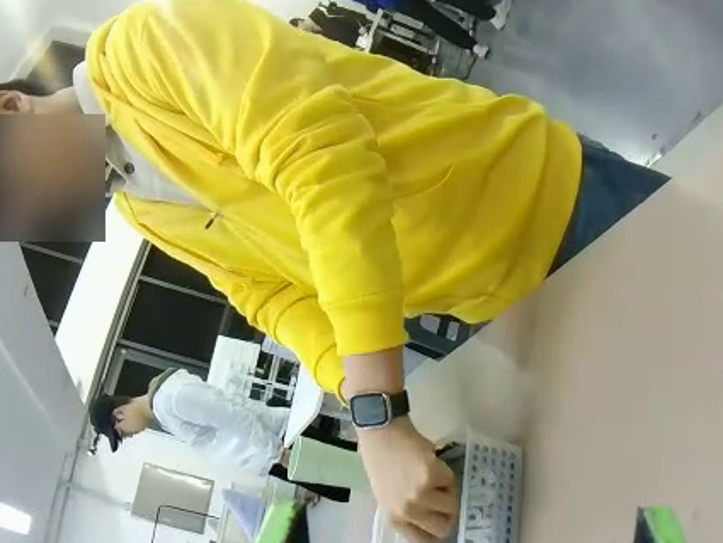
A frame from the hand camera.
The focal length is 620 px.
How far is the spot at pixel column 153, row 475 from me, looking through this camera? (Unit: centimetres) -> About 486.5 centimetres.
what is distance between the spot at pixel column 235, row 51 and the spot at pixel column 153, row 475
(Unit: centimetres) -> approx 493.0 centimetres
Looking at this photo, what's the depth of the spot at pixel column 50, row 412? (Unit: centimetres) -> Approximately 412.7 centimetres.
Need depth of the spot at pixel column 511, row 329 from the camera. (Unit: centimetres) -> It's 76.9 centimetres away.
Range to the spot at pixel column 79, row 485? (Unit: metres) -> Looks like 4.597 metres.
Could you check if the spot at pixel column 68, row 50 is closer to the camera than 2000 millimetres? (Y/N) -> N.
